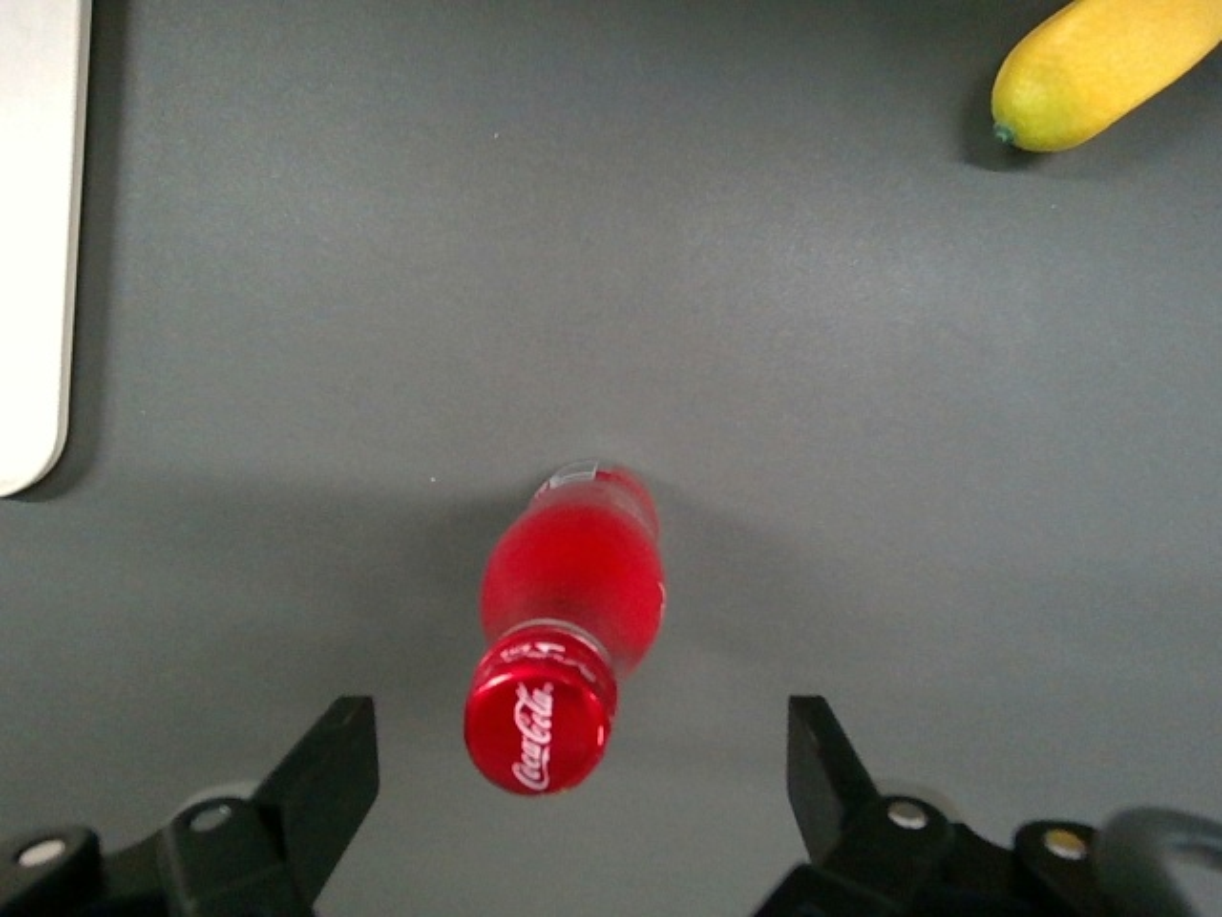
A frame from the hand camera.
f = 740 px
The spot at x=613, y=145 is 0.0 cm above the tabletop.
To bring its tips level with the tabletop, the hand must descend 16.3 cm.
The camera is 31.0 cm above the tabletop.
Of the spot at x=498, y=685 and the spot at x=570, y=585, the spot at x=498, y=685 is higher.
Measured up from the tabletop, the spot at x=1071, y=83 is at 4.1 cm.
